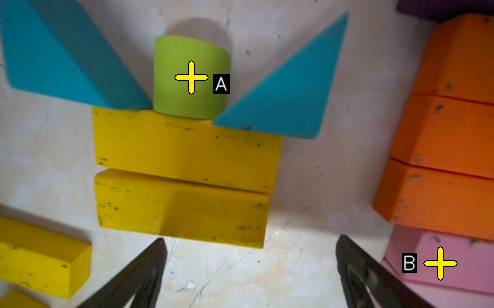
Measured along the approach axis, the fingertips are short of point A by 1.8 centimeters.
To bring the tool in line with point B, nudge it right.
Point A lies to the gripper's left.
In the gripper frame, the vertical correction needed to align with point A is 8.1 centimeters up.
